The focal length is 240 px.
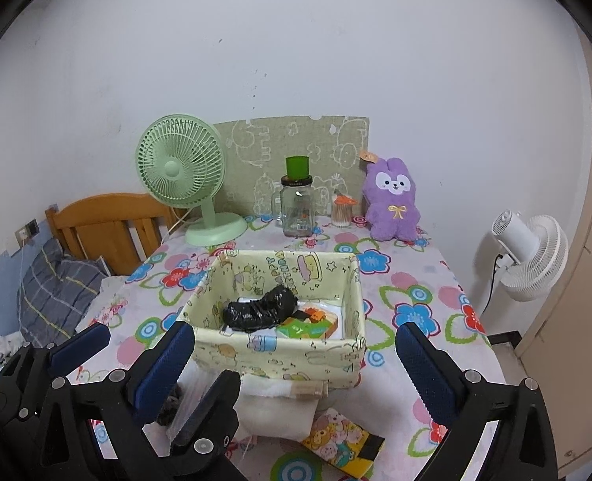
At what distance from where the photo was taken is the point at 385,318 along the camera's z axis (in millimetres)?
345

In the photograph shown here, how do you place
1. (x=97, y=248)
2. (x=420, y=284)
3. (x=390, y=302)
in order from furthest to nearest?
(x=97, y=248) > (x=420, y=284) > (x=390, y=302)

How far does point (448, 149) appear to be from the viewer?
565 mm

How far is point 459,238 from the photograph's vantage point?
683 mm

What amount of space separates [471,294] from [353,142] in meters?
0.750

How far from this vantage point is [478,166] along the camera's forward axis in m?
0.565

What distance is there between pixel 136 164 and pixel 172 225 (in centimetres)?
30.7

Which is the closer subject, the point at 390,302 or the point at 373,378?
the point at 373,378

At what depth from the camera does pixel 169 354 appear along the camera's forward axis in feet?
0.260

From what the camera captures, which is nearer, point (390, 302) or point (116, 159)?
point (390, 302)

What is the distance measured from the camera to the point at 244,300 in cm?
38.0

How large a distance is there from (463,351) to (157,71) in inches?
38.87

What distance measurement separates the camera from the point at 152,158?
0.431 meters

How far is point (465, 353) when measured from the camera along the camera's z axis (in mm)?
261

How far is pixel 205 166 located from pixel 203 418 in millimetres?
462

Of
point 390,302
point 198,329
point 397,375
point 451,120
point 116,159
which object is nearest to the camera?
point 198,329

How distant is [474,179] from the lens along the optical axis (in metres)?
0.588

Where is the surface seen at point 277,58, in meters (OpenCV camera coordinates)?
(-0.047, -0.479, 0.506)

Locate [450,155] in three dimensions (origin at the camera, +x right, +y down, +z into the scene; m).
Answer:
(0.447, -0.252, 0.571)

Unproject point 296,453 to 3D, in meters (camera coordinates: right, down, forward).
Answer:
(0.001, 0.218, 0.179)

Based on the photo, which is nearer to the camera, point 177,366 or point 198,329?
point 177,366

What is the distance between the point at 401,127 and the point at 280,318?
22.32 inches

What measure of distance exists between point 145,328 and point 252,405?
0.254 m
